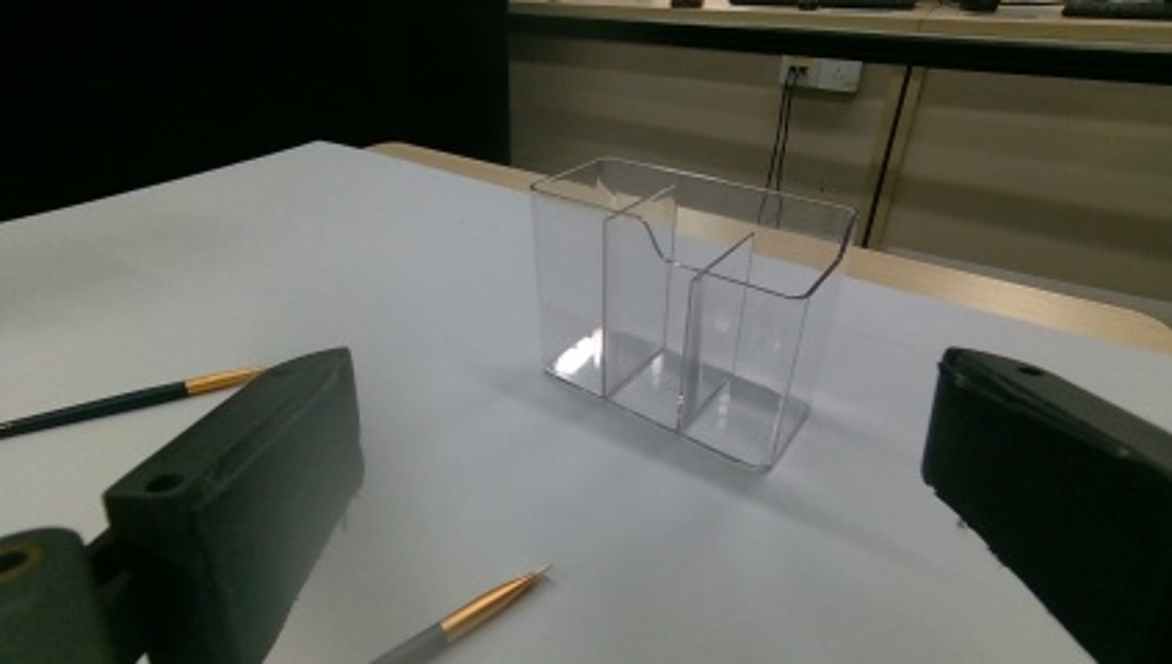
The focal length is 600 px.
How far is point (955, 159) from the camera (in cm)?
129.5
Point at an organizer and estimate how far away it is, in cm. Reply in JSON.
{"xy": [686, 297], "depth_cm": 23.4}
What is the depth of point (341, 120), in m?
1.354
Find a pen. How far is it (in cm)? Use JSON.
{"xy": [156, 394], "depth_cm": 29.8}
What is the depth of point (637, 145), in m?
1.717
